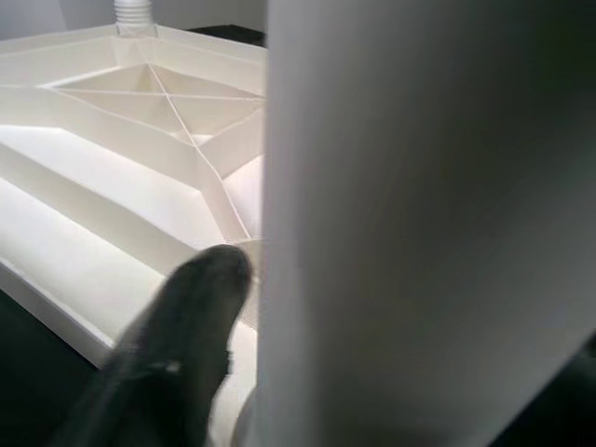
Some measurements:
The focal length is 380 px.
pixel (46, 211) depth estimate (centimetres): 20
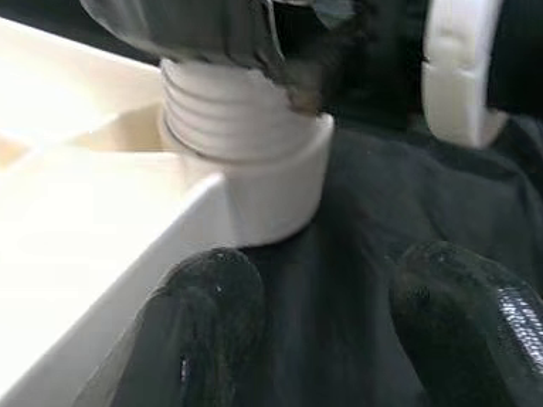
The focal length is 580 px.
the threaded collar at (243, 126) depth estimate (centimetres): 16
